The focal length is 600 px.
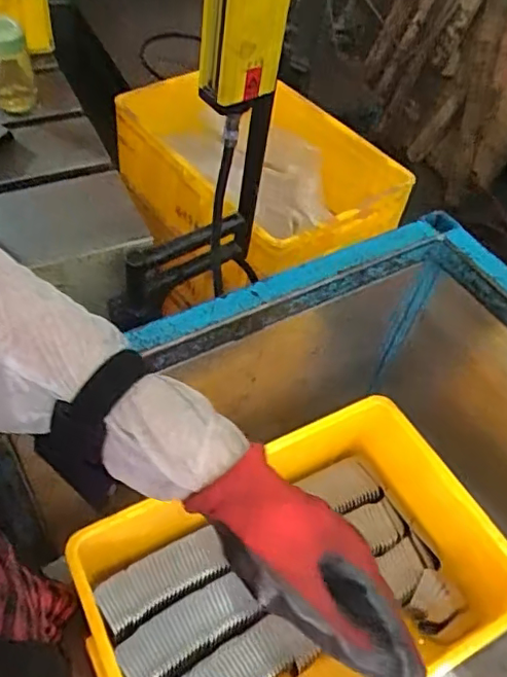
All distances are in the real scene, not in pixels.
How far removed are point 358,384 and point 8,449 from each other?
515 millimetres

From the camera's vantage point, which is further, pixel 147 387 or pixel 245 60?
pixel 245 60

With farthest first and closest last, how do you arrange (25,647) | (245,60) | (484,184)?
1. (484,184)
2. (245,60)
3. (25,647)

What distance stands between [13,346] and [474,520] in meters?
0.71

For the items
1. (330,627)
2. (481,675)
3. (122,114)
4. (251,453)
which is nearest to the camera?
(330,627)

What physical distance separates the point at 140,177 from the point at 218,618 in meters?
0.82

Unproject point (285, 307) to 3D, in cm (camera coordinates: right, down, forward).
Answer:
(3.6, -3.7, 70.8)

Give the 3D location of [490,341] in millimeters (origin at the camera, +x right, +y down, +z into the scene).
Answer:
(324, 3, 850)

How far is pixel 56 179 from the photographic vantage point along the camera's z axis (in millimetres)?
865

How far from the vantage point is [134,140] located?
115.3cm

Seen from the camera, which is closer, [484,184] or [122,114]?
[122,114]

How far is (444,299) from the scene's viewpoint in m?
0.88

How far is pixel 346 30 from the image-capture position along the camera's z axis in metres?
2.55

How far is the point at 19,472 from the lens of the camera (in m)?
0.64

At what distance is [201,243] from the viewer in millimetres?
874

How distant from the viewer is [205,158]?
1155 millimetres

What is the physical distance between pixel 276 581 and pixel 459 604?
2.097 feet

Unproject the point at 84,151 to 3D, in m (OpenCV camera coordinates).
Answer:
(-0.264, -0.292, 0.918)

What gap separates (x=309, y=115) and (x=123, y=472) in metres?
1.01

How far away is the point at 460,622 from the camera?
82.0 cm

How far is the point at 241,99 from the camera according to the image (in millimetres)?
631

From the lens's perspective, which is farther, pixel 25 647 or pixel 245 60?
pixel 245 60

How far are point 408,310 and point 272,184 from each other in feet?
1.62
